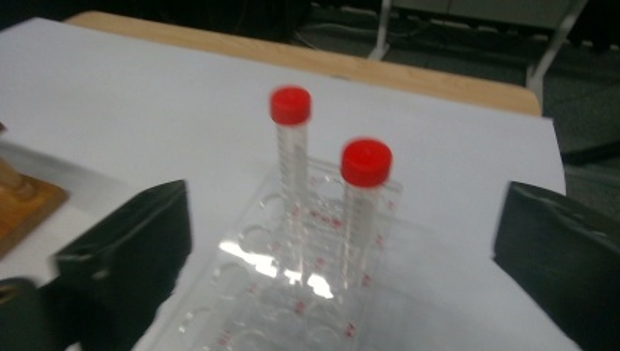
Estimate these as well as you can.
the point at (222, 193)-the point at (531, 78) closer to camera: The point at (222, 193).
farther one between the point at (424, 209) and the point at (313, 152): The point at (313, 152).
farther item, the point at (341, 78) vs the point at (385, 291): The point at (341, 78).
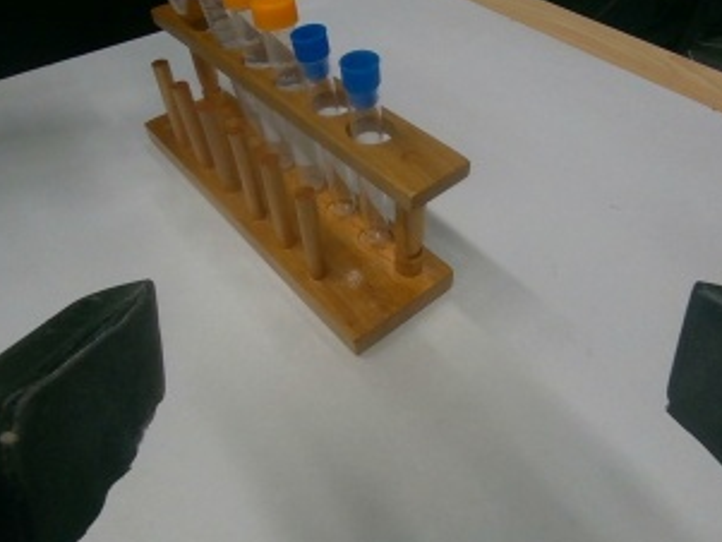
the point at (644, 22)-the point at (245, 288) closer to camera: The point at (245, 288).
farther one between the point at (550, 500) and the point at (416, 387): The point at (416, 387).
